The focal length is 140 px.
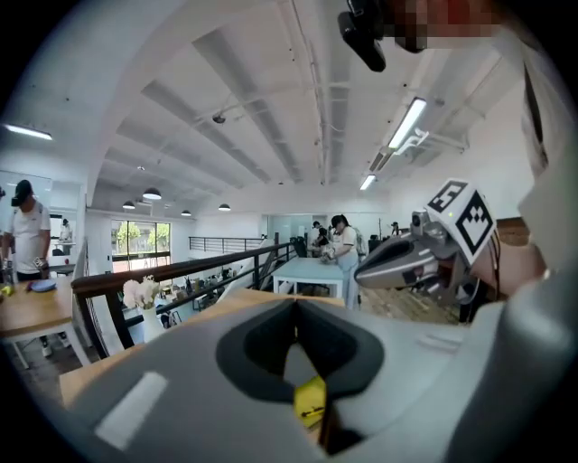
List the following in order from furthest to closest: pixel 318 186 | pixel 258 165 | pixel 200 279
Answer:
pixel 200 279 → pixel 318 186 → pixel 258 165

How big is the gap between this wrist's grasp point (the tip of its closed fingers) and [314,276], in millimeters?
1432

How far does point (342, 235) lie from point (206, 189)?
6.146 m

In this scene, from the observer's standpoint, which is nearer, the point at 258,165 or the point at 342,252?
the point at 342,252

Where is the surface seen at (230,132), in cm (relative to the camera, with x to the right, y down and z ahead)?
(-154.4, -247.5, 287.9)

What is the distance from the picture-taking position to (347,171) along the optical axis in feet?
14.624

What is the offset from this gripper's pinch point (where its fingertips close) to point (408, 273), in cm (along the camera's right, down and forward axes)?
(11.9, -0.5, 0.7)

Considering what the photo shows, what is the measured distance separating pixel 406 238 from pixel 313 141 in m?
3.804

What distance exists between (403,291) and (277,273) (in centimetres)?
266.5

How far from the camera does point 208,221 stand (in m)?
6.196

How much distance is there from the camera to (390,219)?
485.0cm

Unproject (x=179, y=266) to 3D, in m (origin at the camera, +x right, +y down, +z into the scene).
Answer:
(-0.658, 0.218, 0.654)

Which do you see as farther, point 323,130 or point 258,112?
point 323,130

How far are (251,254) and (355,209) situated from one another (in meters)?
4.993

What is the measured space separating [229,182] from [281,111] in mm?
4049

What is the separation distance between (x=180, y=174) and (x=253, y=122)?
408.7 centimetres

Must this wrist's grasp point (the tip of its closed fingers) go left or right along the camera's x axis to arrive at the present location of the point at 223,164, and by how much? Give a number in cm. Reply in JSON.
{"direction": "left", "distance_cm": 245.8}

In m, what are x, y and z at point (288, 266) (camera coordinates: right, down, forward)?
(-0.038, 0.528, 1.896)

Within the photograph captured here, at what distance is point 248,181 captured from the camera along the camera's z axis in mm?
5949

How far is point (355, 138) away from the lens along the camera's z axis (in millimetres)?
2742

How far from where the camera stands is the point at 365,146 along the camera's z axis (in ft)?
9.728

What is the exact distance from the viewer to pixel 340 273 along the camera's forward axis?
148.1 cm

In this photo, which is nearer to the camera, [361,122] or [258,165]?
[361,122]

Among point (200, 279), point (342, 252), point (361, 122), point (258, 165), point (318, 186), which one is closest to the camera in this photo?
point (342, 252)

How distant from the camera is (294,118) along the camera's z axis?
240.9 cm

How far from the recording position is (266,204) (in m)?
5.936

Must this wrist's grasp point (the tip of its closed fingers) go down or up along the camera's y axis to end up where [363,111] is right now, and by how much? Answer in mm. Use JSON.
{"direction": "up", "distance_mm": 2272}
